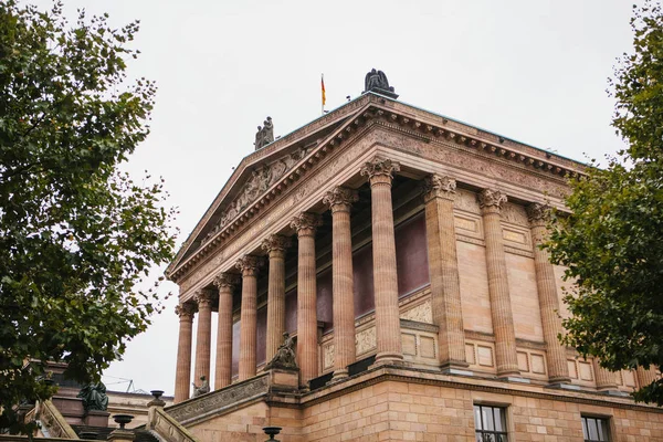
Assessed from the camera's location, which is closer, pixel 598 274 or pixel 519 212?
pixel 598 274

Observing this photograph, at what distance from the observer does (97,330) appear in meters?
14.7

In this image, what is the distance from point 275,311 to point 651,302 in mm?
19295

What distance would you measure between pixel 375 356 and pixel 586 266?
30.7ft

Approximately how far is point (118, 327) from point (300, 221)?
1829 cm

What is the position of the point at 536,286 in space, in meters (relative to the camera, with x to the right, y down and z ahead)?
(8.75, 2.81, 31.45)

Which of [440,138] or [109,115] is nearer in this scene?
[109,115]

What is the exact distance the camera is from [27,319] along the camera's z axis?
46.9 ft

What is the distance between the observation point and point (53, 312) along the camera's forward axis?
14234 mm

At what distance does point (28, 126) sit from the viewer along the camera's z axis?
1589 cm

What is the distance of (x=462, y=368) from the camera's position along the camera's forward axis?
88.3ft

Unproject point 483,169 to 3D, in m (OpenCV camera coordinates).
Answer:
(6.46, -2.18, 31.30)

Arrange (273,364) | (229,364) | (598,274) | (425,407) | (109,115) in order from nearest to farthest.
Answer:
(109,115) → (598,274) → (425,407) → (273,364) → (229,364)

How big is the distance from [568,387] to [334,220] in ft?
37.7

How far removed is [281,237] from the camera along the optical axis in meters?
35.5

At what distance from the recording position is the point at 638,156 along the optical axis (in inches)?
776

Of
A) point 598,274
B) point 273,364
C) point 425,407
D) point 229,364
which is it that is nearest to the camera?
point 598,274

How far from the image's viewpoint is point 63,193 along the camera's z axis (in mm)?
16156

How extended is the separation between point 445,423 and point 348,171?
35.2ft

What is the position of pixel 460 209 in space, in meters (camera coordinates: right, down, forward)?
(5.33, -0.48, 30.50)

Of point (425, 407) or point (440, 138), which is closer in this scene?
point (425, 407)

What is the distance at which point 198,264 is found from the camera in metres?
43.7

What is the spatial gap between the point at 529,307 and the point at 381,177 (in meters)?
8.59
